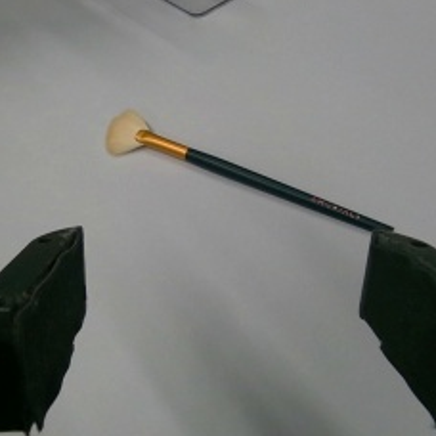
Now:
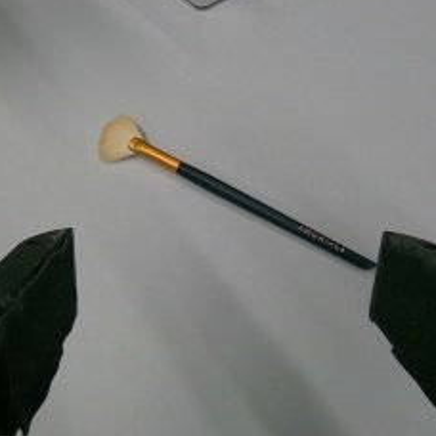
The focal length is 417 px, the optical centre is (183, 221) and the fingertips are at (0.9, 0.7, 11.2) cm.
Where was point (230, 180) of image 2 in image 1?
[239, 161]
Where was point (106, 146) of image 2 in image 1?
[113, 140]
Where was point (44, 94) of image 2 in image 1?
[49, 97]
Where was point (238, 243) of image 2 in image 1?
[251, 220]
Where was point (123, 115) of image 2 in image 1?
[128, 110]
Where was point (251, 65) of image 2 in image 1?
[250, 62]
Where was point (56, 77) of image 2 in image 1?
[60, 81]
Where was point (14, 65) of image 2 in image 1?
[18, 72]
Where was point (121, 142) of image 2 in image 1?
[128, 135]
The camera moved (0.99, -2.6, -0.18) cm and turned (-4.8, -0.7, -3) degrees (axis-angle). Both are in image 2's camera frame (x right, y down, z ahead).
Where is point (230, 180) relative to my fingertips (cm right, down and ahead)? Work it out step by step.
Match in image 1: (239, 161)
Lens distortion: small
With the camera's turn undone = (239, 161) rotated by (4.8, 0.7, 3) degrees = (249, 128)
Disparity in y = 128 - 180 = -52 px
Pixels from centre = 128 - 221 = -93 px
Depth = (focal length * move down - pixels from centre * move ahead) / disparity = (417 * (-2.6) - (-93) * (-0.18)) / (-52) = (-1084.2 - 16.74) / (-52) = -1100.94 / (-52) = 21.2 cm
Right of the camera = (x - centre x) * depth / focal length = (230 - 183) * 21.2 / 417 = 2.4 cm
Down from the camera = (y - centre y) * depth / focal length = (180 - 221) * 21.2 / 417 = -2.1 cm
Offset = (right, down, depth) - fingertips = (2.4, -2.1, 21.2) - (0.9, 0.7, 11.2) = (1.5, -2.8, 10.0) cm
Between the fingers? no
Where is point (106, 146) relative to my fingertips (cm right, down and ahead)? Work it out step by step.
Match in image 1: (113, 140)
Lens distortion: small
With the camera's turn undone = (113, 140) rotated by (4.8, 0.7, 3) degrees = (122, 100)
Disparity in y = 100 - 146 = -46 px
Pixels from centre = 100 - 221 = -121 px
Depth = (focal length * move down - pixels from centre * move ahead) / disparity = (417 * (-2.6) - (-121) * (-0.18)) / (-46) = (-1084.2 - 21.78) / (-46) = -1105.98 / (-46) = 24.0 cm
Right of the camera = (x - centre x) * depth / focal length = (106 - 183) * 24.0 / 417 = -4.4 cm
Down from the camera = (y - centre y) * depth / focal length = (146 - 221) * 24.0 / 417 = -4.3 cm
Offset = (right, down, depth) - fingertips = (-4.4, -4.3, 24.0) - (0.9, 0.7, 11.2) = (-5.3, -5.0, 12.8) cm
Between the fingers? no
